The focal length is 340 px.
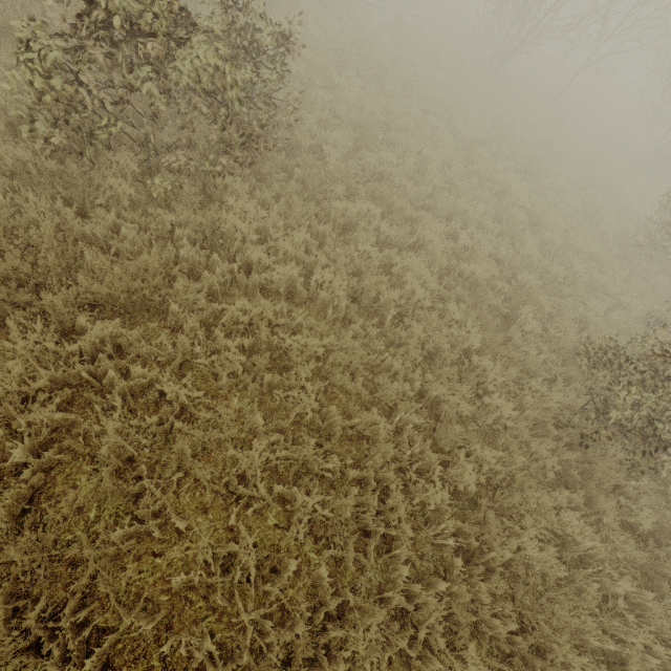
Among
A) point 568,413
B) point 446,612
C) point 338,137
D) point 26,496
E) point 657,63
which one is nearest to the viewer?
point 26,496

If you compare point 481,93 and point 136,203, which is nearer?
point 136,203

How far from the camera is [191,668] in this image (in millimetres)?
2619

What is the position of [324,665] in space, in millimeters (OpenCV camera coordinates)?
(-92, 2768, 2816)

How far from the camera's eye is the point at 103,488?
295cm

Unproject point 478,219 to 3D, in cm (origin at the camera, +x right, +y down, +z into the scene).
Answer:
(350, -283, 820)

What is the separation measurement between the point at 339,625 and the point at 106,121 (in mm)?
6578

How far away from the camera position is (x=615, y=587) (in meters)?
4.16

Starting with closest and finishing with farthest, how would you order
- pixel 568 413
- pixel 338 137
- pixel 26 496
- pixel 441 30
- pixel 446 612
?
1. pixel 26 496
2. pixel 446 612
3. pixel 568 413
4. pixel 338 137
5. pixel 441 30

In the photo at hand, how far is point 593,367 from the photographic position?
547cm

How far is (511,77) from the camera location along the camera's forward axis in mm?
17859

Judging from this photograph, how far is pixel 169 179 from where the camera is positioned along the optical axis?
5.00 m

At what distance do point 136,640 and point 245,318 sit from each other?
308cm

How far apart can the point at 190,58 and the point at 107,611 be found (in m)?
5.94

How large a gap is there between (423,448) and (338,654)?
228 centimetres

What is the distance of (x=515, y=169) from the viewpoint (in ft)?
35.1

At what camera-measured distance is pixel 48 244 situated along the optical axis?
3.75m

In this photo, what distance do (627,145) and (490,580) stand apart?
85.6 ft

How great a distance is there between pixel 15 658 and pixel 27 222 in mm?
4282

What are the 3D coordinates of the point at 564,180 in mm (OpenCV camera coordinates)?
(7954, -5369, 11648)

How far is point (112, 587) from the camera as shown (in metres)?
2.83

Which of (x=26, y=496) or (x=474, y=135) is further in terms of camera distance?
(x=474, y=135)

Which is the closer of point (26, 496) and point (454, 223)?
point (26, 496)
